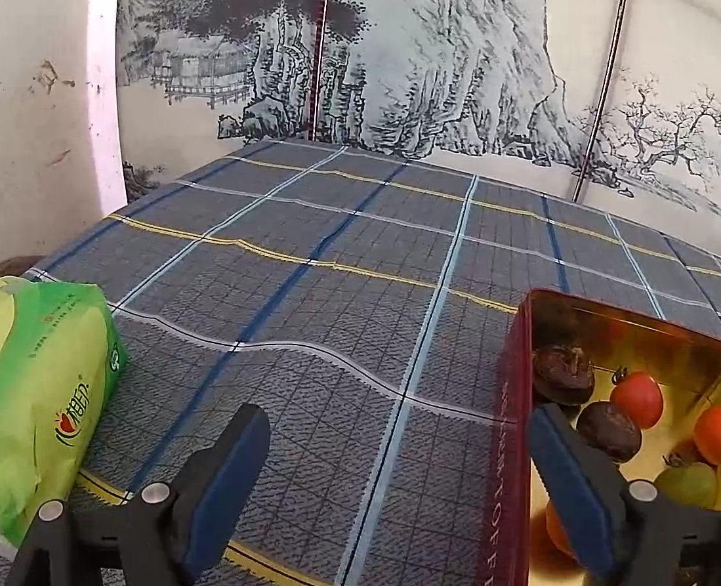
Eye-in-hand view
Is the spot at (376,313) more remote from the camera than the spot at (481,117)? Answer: No
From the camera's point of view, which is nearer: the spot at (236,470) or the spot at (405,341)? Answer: The spot at (236,470)
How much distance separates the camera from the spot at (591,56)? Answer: 510 millimetres
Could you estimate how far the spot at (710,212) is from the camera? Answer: 546 millimetres
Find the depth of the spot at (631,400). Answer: 181 millimetres
